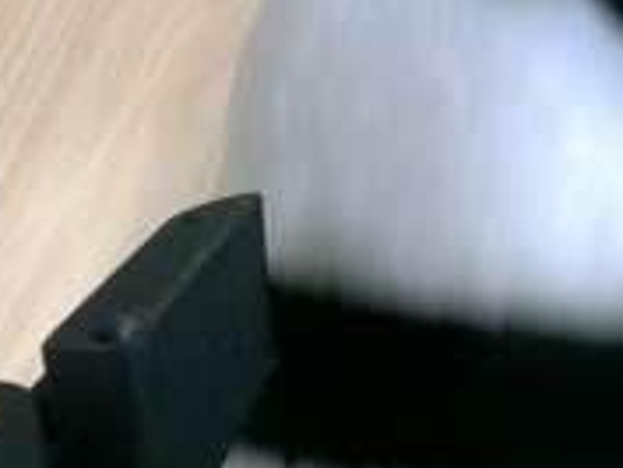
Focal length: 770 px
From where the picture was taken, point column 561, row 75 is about 0.095 m away.
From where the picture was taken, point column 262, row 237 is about 0.098 m away.
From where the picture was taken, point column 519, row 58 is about 0.097 m away.
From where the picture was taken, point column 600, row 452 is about 0.101 m away.
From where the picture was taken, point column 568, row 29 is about 0.097 m away.
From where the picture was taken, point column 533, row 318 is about 0.095 m away.
